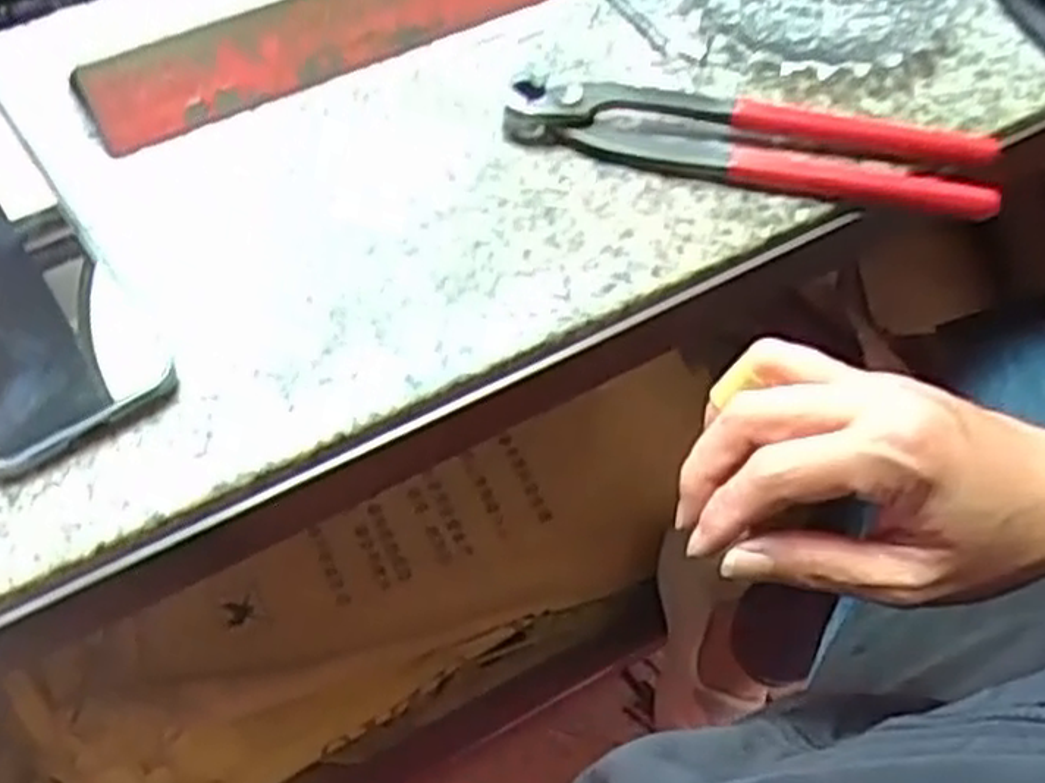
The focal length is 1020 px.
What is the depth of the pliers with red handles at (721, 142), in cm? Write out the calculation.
Endpoints: (502, 114), (999, 189)
Actual size: about 20.3 cm
Size in pixels = sqrt((999 - 502)^2 + (189 - 114)^2) = 503 px
Distance = focal length * actual size / size in pixels = 1020 * 20.3 / 503 = 41.2 cm
